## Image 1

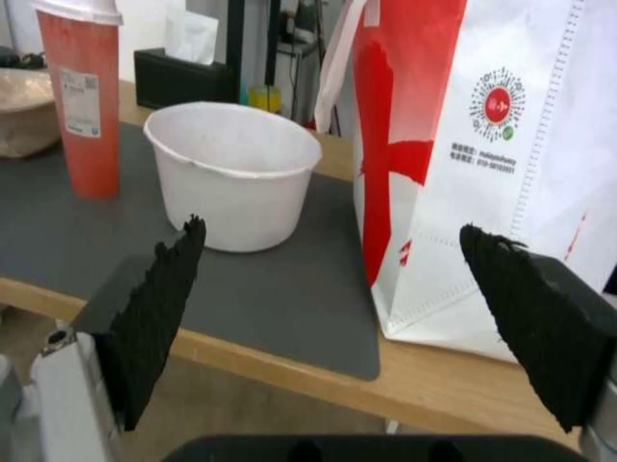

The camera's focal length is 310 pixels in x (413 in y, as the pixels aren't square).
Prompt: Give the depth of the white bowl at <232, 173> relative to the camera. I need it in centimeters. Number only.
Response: 33.1

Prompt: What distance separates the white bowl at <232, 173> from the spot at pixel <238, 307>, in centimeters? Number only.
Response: 10.7

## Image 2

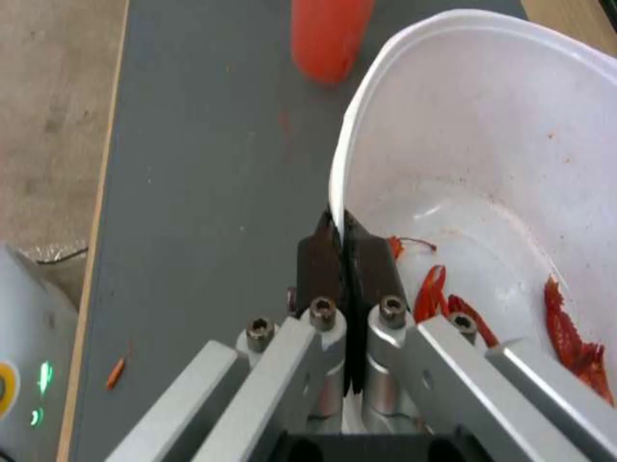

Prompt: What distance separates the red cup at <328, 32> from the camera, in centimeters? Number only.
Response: 22.3

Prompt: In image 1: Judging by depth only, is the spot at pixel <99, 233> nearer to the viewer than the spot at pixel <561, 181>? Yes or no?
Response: no

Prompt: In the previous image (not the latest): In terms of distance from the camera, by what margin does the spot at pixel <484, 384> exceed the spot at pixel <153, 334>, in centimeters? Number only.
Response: 23.4

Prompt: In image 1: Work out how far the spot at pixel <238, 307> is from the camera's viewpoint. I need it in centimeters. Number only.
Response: 33.2

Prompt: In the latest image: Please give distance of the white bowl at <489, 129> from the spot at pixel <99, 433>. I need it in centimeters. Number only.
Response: 26.5

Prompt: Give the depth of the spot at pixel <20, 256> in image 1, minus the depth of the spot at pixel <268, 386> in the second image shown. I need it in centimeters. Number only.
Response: 25.8

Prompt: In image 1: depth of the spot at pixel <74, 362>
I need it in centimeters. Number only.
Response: 6.3

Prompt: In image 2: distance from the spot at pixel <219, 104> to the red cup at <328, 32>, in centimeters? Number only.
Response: 9.0

